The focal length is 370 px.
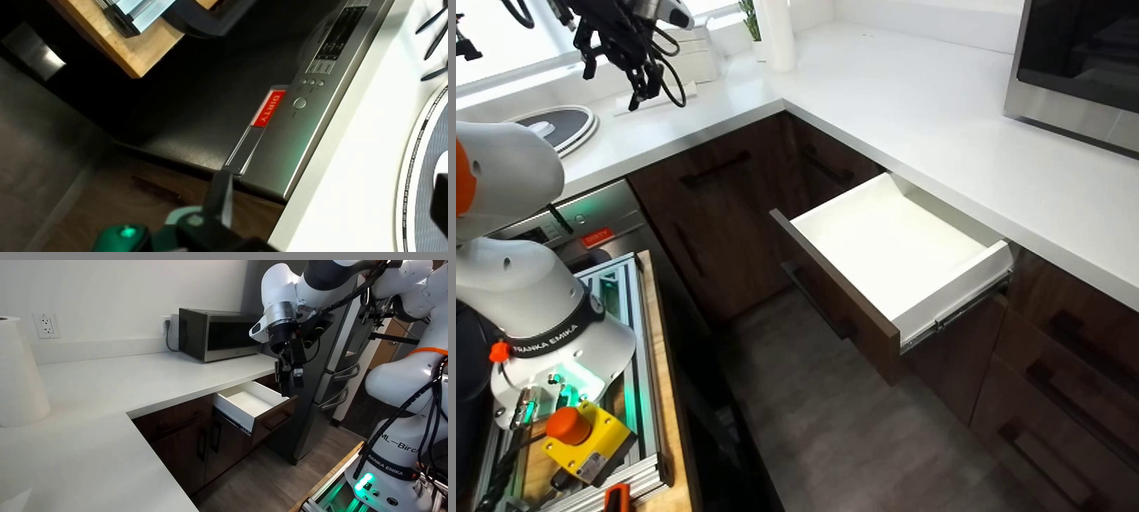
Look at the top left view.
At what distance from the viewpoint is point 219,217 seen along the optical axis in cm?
12.2

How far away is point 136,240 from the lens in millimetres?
106

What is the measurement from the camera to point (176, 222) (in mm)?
116

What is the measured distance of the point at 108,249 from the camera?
0.335 feet

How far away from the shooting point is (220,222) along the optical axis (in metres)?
0.117

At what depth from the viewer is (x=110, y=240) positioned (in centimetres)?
10.6

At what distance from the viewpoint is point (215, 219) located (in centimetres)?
11.8
